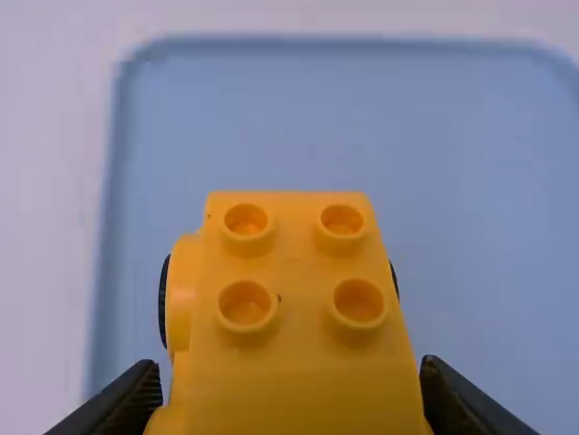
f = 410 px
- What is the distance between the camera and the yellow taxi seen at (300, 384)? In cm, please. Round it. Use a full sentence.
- From where the picture was taken, the yellow taxi seen at (300, 384) is about 6 cm away.
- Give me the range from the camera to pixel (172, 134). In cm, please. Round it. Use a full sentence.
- From the viewpoint of this photo, pixel (172, 134) is 21 cm away.
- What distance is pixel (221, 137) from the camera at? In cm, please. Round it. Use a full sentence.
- In this image, the depth of pixel (221, 137) is roughly 22 cm.
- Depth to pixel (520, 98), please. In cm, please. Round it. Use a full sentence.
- Along the camera's viewing axis, pixel (520, 98) is 25 cm out.
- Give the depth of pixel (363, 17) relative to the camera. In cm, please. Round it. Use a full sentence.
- Judging by eye, pixel (363, 17) is 27 cm from the camera.
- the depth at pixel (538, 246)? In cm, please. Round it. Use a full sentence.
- The estimated depth of pixel (538, 246) from the camera is 21 cm.
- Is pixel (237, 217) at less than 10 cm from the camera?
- yep
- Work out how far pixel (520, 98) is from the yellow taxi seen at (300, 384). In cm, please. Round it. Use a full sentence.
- The direct distance between pixel (520, 98) and the yellow taxi seen at (300, 384) works out to 26 cm.
